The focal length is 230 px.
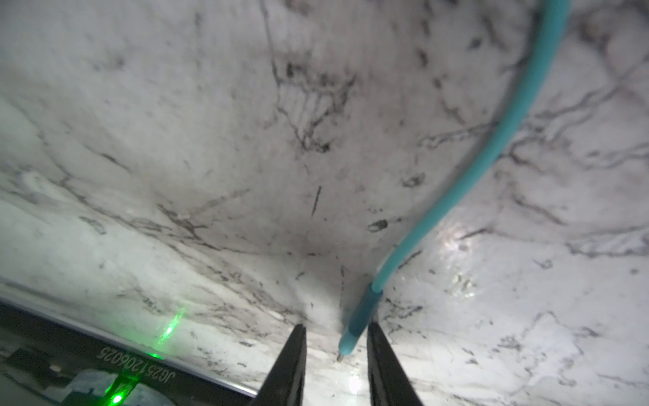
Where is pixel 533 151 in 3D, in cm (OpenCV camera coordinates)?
(4.0, -1.0, 4.5)

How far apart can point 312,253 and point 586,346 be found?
9.0 centimetres

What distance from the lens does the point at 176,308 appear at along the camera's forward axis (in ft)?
0.330

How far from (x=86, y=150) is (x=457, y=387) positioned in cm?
15.1

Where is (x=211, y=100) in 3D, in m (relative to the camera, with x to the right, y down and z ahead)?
(-0.026, -0.022, 0.050)

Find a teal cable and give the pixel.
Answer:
(491, 158)

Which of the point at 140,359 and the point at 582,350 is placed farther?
the point at 140,359

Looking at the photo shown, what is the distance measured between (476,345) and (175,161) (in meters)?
0.109

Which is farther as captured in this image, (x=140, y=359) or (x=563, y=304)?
(x=140, y=359)

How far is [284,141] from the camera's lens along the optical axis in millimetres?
52

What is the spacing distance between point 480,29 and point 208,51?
0.050 metres

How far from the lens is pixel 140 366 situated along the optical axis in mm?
132

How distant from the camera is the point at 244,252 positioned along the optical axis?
0.243ft

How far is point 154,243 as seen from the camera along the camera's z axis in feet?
0.261

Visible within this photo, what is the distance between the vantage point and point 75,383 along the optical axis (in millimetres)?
126

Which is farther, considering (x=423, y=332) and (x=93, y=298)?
(x=93, y=298)

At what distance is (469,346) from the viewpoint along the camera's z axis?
79mm

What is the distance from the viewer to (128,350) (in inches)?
5.24
